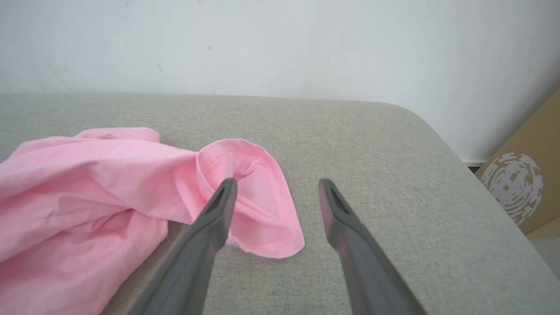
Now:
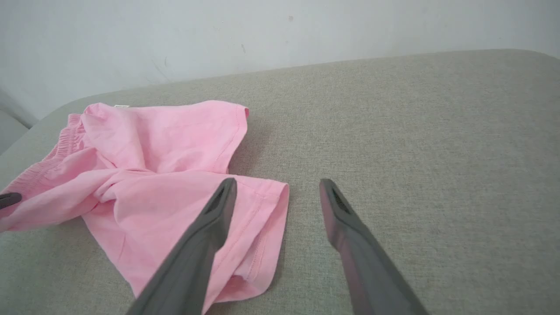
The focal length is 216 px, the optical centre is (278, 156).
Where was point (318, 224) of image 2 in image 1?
hidden
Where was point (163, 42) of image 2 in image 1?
[65, 46]
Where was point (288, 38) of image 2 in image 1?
[208, 66]
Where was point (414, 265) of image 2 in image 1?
[272, 296]
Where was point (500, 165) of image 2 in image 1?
[354, 202]
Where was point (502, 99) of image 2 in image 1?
[367, 146]
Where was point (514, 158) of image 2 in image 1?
[365, 196]
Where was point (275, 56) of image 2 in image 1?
[194, 80]
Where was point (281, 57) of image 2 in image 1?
[201, 82]
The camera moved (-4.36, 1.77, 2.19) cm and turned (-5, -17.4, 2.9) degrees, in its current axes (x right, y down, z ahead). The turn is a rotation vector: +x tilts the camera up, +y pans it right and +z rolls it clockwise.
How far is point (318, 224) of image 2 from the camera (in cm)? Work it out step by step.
Match in image 1: hidden, so can't triangulate
Depth ≈ 17.8 cm
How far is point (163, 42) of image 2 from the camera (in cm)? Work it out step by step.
Match in image 1: (65, 46)
Lens distortion: too large to triangulate
Depth ≈ 53.9 cm
